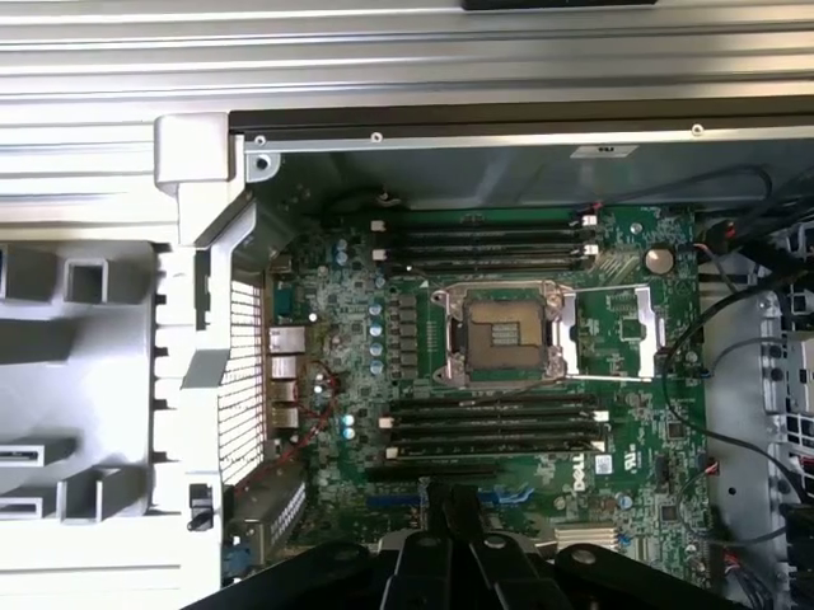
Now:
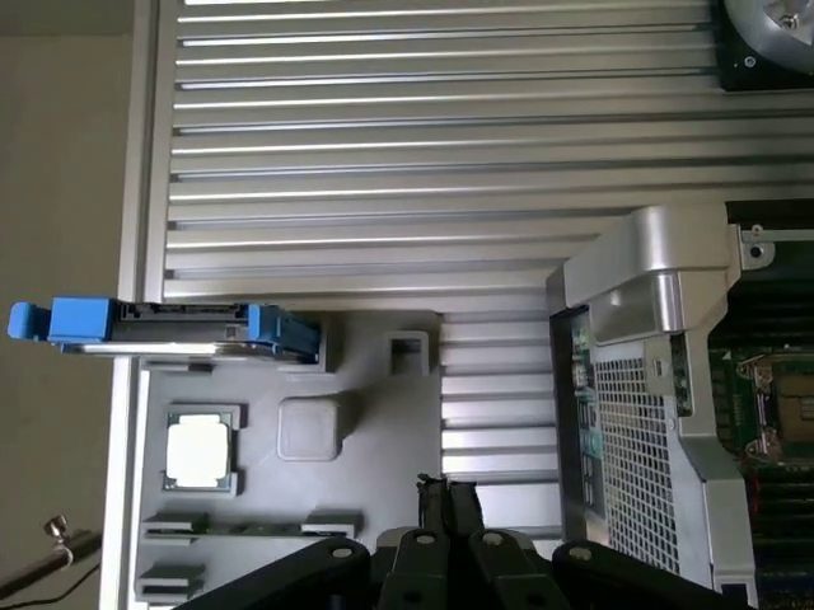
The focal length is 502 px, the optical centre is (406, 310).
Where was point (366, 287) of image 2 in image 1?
[82, 216]
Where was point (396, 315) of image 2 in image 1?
[109, 244]
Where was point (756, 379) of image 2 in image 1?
[447, 306]
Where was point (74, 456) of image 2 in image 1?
out of view
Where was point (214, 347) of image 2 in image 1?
out of view
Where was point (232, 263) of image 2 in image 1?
out of view
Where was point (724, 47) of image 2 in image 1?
out of view
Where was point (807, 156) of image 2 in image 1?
[539, 81]
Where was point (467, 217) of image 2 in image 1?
hidden
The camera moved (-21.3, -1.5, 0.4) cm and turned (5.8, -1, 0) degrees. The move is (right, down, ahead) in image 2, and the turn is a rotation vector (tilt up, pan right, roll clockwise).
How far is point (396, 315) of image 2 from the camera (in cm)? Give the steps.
Match in image 1: (109, 244)
Lens distortion: small
Corrected for the turn = (109, 244) rotated by (-5.8, 1, 0) degrees = (123, 296)
Disparity in x = 123 − 396 = -273 px
Pixels from centre = 123 − 406 = -283 px
Depth = (focal length × move right − pixels from centre × move ahead) ÷ disparity = (502 × (-21.3) − (-283) × 0.4) ÷ (-273) = (-10692.6 − (-113.2)) ÷ (-273) = -10579.4 ÷ (-273) = 38.8 cm
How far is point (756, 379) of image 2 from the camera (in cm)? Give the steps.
Match in image 1: (447, 306)
Lens distortion: small
Corrected for the turn = (447, 306) rotated by (-5.8, 1, 0) degrees = (456, 357)
Disparity in x = 456 − 756 = -300 px
Pixels from centre = 456 − 406 = 50 px
Depth = (focal length × move right − pixels from centre × move ahead) ÷ disparity = (502 × (-21.3) − 50 × 0.4) ÷ (-300) = (-10692.6 − 20) ÷ (-300) = -10712.6 ÷ (-300) = 35.7 cm
